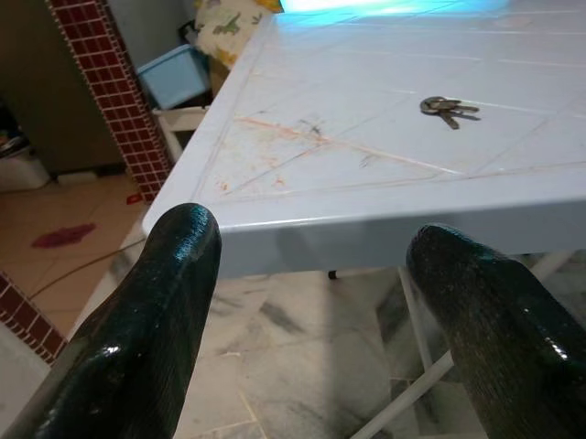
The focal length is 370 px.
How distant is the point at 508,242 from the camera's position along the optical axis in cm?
22.4

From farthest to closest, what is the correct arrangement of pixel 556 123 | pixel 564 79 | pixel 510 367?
pixel 564 79 → pixel 556 123 → pixel 510 367

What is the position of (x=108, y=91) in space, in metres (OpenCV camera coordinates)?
(-0.663, -0.450, 1.315)

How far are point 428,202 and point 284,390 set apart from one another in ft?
2.554

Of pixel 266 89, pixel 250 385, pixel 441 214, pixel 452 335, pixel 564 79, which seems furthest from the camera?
pixel 250 385

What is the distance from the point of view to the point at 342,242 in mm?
234

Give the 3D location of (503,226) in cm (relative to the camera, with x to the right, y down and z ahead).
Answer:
(12.1, 0.4, 21.8)

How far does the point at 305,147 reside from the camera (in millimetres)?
306

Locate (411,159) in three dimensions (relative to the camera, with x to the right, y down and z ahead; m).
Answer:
(0.082, -0.043, 0.267)

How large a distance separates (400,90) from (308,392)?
0.731 meters

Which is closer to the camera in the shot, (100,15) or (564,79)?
(564,79)

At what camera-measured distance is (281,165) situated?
11.35 inches

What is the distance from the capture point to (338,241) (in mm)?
234

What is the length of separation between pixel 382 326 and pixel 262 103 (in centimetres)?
73.7

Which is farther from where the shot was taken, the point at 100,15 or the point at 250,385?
the point at 100,15

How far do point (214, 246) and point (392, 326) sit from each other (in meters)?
0.940

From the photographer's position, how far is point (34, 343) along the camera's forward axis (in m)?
0.771

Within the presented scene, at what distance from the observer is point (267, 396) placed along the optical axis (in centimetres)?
87.2

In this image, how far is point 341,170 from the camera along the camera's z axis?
0.269 m

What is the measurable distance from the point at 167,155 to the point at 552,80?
1.369 meters

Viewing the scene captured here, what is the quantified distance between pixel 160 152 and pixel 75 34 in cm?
45.8

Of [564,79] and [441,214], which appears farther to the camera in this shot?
[564,79]

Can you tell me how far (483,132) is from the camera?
0.281 metres
